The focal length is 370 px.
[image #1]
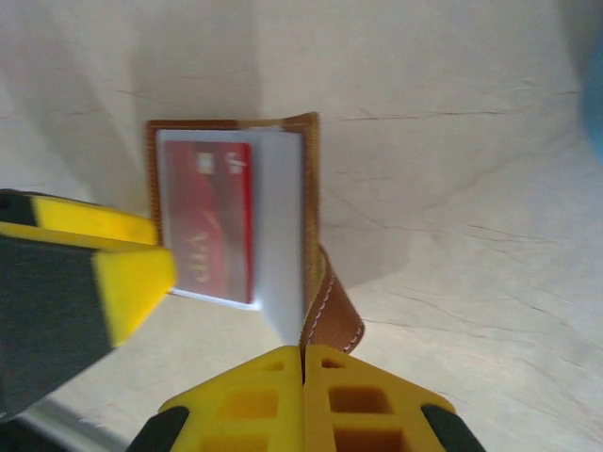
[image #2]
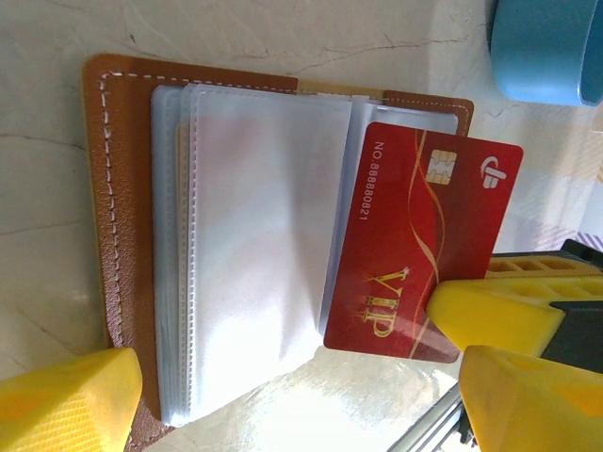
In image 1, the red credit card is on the left.
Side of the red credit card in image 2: right.
